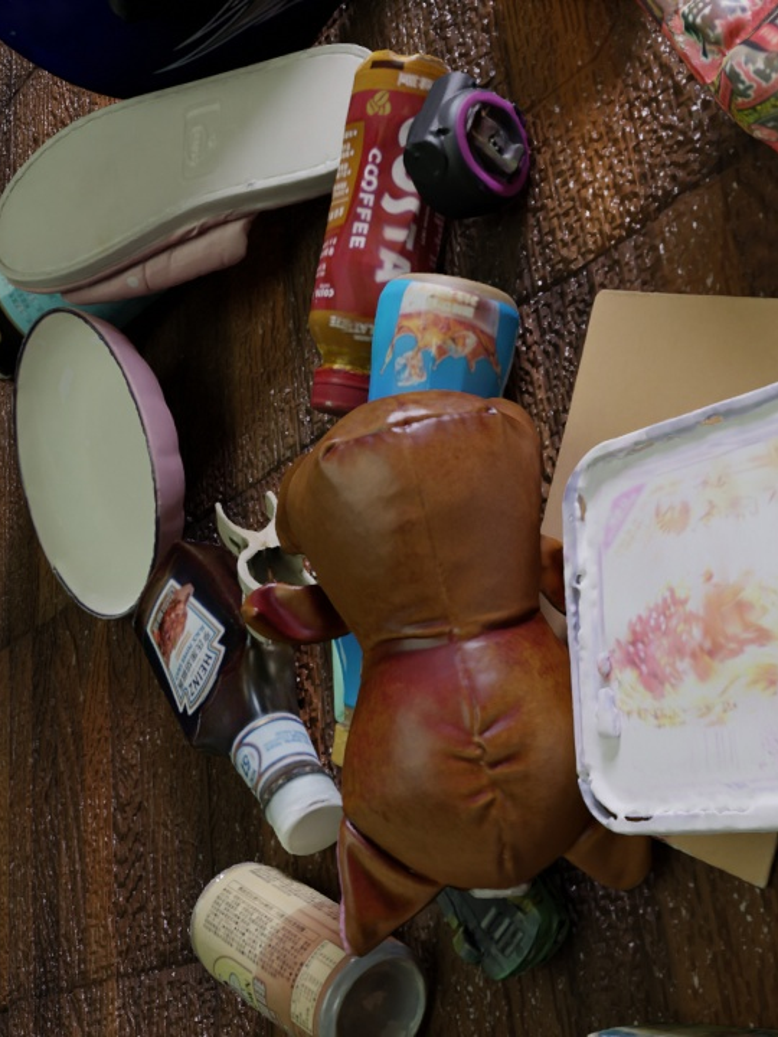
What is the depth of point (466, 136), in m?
0.590
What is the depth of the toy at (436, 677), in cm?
50.5
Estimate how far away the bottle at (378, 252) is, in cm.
65.0
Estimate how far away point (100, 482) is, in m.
0.793
